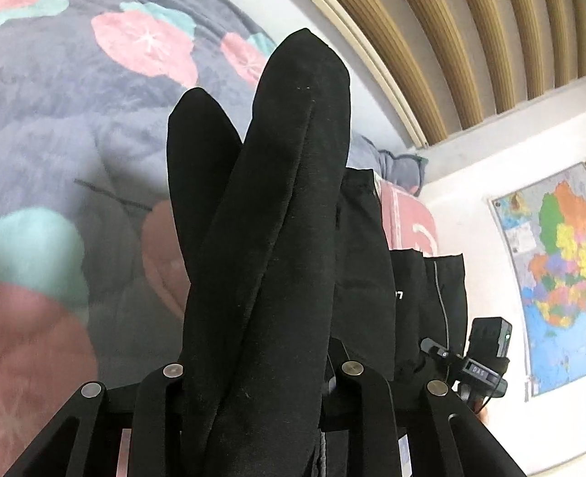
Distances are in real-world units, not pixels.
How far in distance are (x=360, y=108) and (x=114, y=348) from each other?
1.106 metres

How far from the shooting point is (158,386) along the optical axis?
0.067 metres

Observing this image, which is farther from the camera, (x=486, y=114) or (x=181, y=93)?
(x=486, y=114)

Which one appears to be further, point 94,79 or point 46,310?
point 94,79

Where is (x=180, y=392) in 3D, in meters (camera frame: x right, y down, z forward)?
(-0.033, 0.047, 0.071)

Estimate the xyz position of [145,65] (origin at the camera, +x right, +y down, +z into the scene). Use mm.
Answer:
(-238, -291, 357)

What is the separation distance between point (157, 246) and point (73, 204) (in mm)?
108

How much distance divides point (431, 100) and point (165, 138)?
1014 millimetres

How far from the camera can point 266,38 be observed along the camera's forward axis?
710 millimetres

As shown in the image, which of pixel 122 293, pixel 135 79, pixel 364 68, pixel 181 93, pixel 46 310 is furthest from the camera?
pixel 364 68

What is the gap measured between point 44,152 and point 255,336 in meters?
0.304

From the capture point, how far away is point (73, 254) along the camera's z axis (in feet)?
0.685

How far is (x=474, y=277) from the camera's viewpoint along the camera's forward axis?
1073 mm

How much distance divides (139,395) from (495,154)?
4.539 ft

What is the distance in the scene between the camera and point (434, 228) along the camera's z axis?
1.124 meters

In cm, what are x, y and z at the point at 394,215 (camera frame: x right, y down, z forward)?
(38.7, -8.7, 101.6)

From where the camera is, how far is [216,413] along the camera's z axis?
0.209 feet

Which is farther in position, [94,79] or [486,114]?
[486,114]

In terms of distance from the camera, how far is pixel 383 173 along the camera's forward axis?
115.8cm

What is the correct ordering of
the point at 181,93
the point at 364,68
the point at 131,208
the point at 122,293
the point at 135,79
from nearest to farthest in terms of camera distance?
the point at 122,293, the point at 131,208, the point at 135,79, the point at 181,93, the point at 364,68

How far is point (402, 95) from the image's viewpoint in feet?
3.004

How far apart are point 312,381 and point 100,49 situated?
1.635 feet

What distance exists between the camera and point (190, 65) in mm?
455
